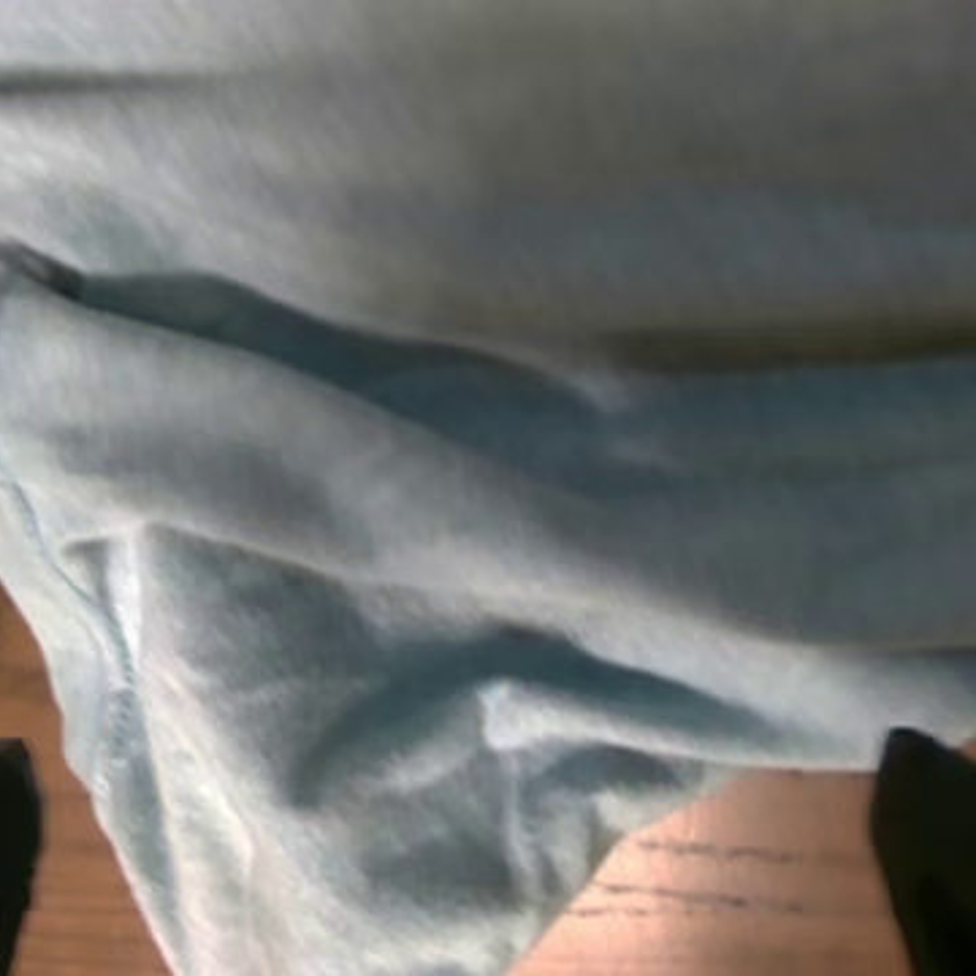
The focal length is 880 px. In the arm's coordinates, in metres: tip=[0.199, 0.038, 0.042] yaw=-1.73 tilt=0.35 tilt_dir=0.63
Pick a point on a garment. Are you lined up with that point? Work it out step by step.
Garment: at (459, 380)
Where the gripper would land: (514, 667)
Error right in the image: about -0.011 m
Error up in the image: about 0.043 m
Image right, in the arm's axes = (cos(yaw), sin(yaw)) = (cos(-1.73), sin(-1.73)) = (-0.159, -0.987)
Image up, in the arm's axes = (-sin(yaw), cos(yaw)) = (0.987, -0.159)
Move = error right * image right + error up * image up = -0.011 * (-0.159, -0.987) + 0.043 * (0.987, -0.159) = (0.044, 0.004) m
Goal = tip + move = (0.199, 0.038) + (0.044, 0.004) = (0.243, 0.042) m
Length of the move = sqrt(0.044^2 + 0.004^2) = 0.044 m
Lined up (within 0.02 m)? 0.044 >= 0.02, so no
